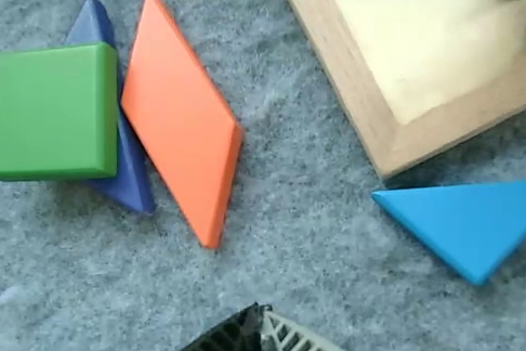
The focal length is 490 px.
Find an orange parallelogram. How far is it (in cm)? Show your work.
Location: (180, 117)
Edges: (140, 142), (221, 94)
Size in pixels = √((221 − 140)² + (142 − 94)²) = 94 px
Real size ≈ 2.5 cm
Distance from the camera = focal length × real size ÷ size in pixels = 490 × 2.5 ÷ 94 = 13.0 cm
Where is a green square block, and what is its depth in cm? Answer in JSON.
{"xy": [50, 111], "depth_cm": 12.8}
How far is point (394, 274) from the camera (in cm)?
12.4
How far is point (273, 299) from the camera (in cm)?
13.0
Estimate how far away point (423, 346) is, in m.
0.122
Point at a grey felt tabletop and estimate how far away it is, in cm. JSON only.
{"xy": [29, 314], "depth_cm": 14.4}
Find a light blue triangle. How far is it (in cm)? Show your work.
Location: (477, 216)
Edges: (475, 184), (482, 283)
Size in pixels = √((482 − 475)² + (283 − 184)²) = 99 px
Real size ≈ 2.3 cm
Distance from the camera = focal length × real size ÷ size in pixels = 490 × 2.3 ÷ 99 = 11.4 cm
